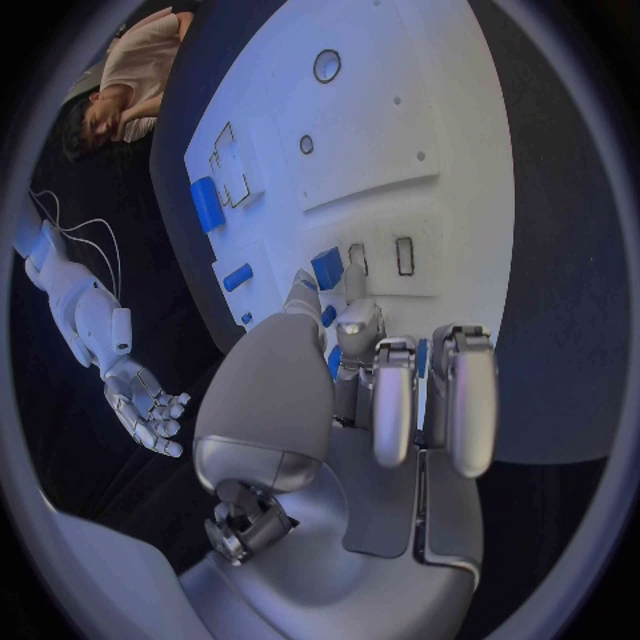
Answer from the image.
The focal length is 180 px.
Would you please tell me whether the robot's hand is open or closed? The hand is partly open, with its thumb and a finger extended towards the table and other fingers curled.
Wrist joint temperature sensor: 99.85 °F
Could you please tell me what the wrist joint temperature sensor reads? It reads 99.85 °F.
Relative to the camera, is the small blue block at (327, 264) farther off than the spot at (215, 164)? no
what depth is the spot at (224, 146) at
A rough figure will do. approximately 14 cm
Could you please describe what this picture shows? A silver robotic hand reaches over a white table with blue pieces and white boards that have outlined shapes on them, while another robotic arm and a person are visible on the left.
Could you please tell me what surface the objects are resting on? They are resting on a white tabletop.
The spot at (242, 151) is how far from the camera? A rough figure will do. approximately 13 cm
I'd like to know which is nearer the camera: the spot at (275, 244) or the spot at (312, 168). the spot at (312, 168)
